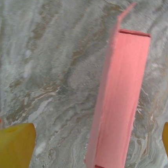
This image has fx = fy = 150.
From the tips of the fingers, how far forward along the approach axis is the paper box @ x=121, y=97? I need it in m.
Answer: 0.066 m.
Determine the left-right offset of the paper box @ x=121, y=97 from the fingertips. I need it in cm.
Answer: 2.5 cm to the right.
